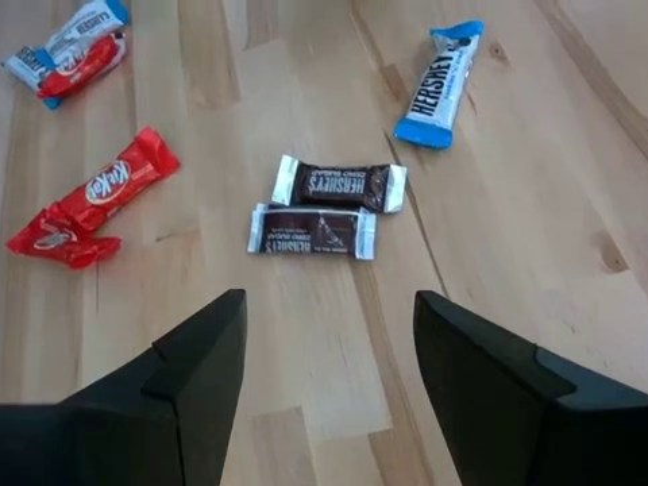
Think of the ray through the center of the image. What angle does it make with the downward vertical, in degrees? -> 25°
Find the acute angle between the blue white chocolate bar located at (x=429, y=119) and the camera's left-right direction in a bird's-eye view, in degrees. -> 68°
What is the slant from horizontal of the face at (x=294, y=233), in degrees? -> 10°
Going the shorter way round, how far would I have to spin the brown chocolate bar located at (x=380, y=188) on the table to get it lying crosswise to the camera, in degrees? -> 12°
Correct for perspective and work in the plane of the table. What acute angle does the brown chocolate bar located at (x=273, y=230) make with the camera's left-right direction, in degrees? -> 9°
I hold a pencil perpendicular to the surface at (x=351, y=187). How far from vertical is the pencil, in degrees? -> 2°
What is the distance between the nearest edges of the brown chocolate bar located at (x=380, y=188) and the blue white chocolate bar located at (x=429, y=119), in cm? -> 1.6 cm
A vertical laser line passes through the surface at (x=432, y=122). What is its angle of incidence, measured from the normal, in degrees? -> 14°
